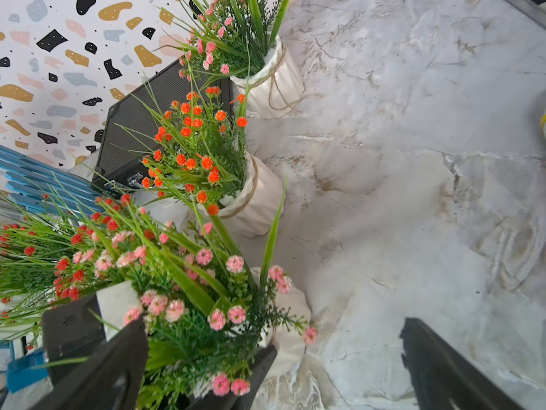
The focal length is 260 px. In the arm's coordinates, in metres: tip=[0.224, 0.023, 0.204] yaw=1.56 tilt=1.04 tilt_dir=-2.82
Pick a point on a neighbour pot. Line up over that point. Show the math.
Neighbour pot: pixel (248, 215)
Spot straight below the gripper: (378, 334)
Error right in the picture: about -0.113 m
Error up in the picture: about 0.112 m
Picture right, in the arm's axes = (cos(yaw), sin(yaw)) = (cos(1.56), sin(1.56)) = (0.011, 1.000)
Picture up, in the arm's axes = (-sin(yaw), cos(yaw)) = (-1.000, 0.011)
Move = error right * picture right + error up * picture up = -0.113 * (0.011, 1.000) + 0.112 * (-1.000, 0.011) = (-0.113, -0.112) m
Target = tip + move = (0.224, 0.023) + (-0.113, -0.112) = (0.111, -0.089) m
Length of the move = sqrt((-0.113)^2 + (-0.112)^2) = 0.159 m
Lined up to begin with (within 0.02 m)? 0.159 >= 0.02, so no
